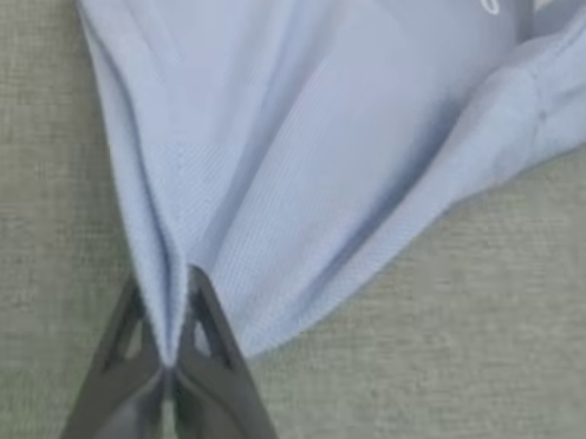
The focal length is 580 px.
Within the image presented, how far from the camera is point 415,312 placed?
163 mm

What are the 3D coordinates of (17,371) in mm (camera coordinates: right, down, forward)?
(-61, 34, 119)

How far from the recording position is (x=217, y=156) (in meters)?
0.143

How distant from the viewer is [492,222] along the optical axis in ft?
0.611

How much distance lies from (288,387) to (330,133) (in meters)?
0.070

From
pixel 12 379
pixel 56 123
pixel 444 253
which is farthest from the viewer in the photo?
pixel 444 253

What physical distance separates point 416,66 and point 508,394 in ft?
0.333

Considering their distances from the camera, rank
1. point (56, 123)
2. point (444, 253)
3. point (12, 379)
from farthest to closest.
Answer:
1. point (444, 253)
2. point (56, 123)
3. point (12, 379)

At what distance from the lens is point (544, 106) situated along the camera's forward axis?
0.191 m

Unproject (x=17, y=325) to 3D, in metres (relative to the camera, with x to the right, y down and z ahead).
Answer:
(-0.063, 0.024, 0.123)

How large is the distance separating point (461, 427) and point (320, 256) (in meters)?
0.054

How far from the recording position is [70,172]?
14.6 centimetres

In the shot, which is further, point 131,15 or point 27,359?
point 131,15

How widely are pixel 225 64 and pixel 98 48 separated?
3.5cm

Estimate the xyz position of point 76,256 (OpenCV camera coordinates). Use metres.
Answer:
(-0.053, 0.009, 0.136)

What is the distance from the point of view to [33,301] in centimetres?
12.7

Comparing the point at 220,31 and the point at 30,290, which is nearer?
the point at 30,290

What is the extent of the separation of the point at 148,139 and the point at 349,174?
59 mm

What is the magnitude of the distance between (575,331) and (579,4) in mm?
101

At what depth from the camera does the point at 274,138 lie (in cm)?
15.7

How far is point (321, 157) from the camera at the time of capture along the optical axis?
0.162 meters

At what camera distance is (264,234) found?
14.2 cm

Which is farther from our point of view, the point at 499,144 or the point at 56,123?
the point at 499,144
